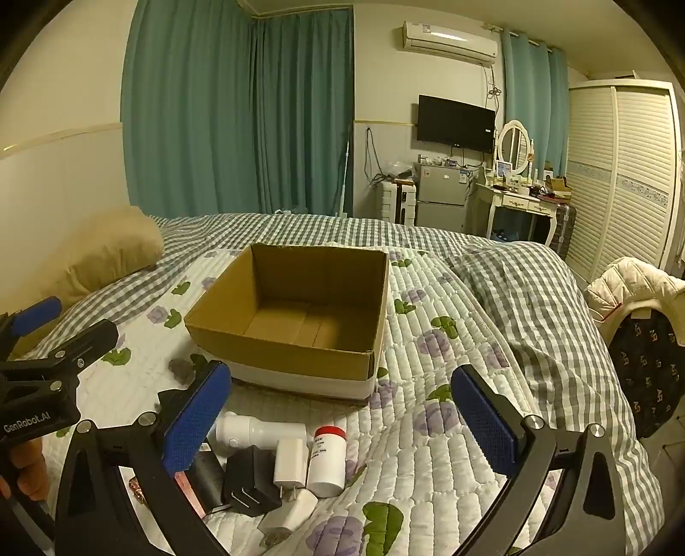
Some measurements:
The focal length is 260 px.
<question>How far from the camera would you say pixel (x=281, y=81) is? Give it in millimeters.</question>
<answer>1860</answer>
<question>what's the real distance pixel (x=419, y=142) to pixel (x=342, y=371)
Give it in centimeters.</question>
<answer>234</answer>
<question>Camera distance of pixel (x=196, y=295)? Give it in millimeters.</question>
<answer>443</answer>
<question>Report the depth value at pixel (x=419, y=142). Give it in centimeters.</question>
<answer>202</answer>
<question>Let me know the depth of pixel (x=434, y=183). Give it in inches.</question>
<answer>73</answer>
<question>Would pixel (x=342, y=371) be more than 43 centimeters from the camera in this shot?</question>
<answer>No.</answer>
